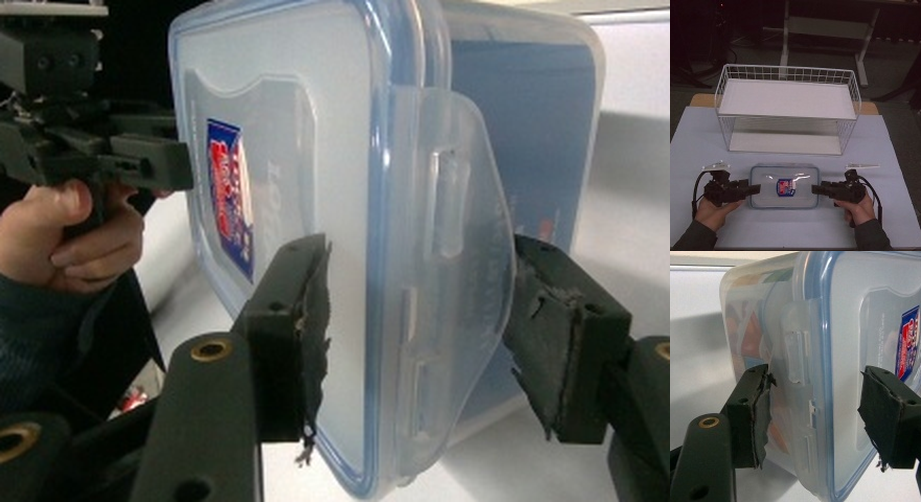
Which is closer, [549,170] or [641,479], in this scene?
[641,479]

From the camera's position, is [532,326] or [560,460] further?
[560,460]

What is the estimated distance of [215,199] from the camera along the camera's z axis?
224 millimetres

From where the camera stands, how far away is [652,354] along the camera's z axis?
0.217 ft

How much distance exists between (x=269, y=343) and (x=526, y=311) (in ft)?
0.17

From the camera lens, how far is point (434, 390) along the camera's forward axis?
0.315ft

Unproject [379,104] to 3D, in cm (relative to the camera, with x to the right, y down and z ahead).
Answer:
(0.8, -2.5, 7.9)

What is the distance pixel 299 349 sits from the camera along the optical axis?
0.244 ft

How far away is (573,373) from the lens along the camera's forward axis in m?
0.07

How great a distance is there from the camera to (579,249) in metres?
0.16

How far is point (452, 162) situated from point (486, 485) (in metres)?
0.11

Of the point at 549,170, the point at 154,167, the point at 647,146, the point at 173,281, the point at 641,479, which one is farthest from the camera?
the point at 173,281

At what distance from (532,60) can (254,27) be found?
8.9 centimetres

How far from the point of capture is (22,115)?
26.3 centimetres

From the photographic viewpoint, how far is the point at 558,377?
76 mm

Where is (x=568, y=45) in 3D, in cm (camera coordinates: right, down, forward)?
(5.0, -4.4, 9.4)

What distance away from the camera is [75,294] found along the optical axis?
0.33 m

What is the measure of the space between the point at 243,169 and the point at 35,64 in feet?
0.52

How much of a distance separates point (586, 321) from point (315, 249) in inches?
2.07

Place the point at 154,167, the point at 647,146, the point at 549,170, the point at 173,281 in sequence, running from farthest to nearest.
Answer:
1. the point at 173,281
2. the point at 154,167
3. the point at 647,146
4. the point at 549,170

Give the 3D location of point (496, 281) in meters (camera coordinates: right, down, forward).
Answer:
(0.034, 0.006, 0.094)
